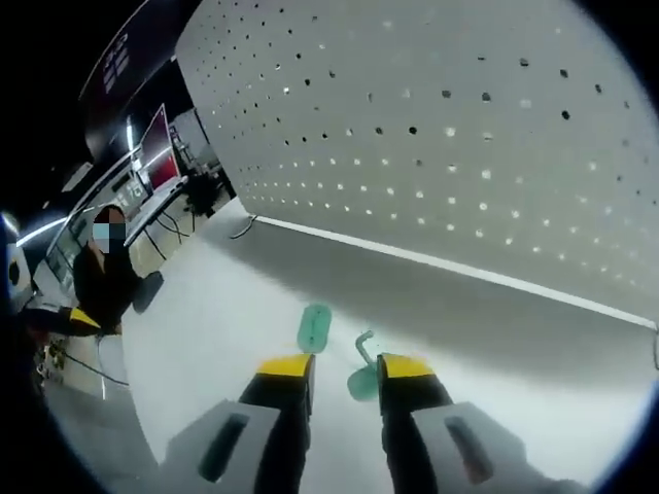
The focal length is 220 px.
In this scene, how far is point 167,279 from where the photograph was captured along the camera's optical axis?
1.079 feet

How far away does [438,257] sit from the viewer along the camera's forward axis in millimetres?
191

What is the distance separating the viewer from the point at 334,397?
13.6 cm

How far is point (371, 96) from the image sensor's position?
0.391 ft

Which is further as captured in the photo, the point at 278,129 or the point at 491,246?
the point at 278,129

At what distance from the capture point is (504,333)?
130 millimetres

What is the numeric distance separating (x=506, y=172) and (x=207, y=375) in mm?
309

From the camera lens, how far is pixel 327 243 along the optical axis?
0.27 metres

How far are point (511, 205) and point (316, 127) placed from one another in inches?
6.44

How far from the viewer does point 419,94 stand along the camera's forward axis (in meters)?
0.10

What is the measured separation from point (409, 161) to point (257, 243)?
0.822 feet

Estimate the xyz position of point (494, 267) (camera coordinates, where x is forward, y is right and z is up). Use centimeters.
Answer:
(15.6, 13.2, -1.2)

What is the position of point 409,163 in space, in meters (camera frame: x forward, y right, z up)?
(0.143, 0.048, 0.065)

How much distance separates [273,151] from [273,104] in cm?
5.9

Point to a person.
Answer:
(103, 284)

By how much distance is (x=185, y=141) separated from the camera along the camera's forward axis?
3.38m

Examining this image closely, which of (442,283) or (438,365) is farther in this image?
(442,283)

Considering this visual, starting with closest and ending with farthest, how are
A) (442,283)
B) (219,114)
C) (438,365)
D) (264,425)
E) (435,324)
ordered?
(264,425), (438,365), (435,324), (442,283), (219,114)
